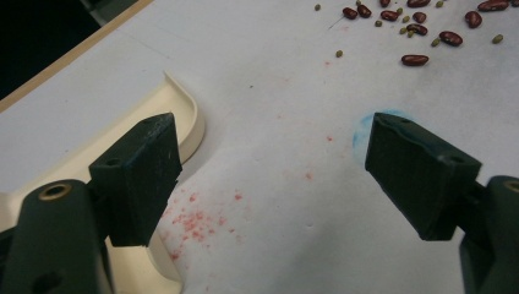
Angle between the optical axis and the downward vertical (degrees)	38
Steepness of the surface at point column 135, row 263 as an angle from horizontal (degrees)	4
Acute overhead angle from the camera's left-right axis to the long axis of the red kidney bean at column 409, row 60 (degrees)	18
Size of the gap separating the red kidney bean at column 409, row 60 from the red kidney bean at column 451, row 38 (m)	0.019
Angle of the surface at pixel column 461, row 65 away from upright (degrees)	90
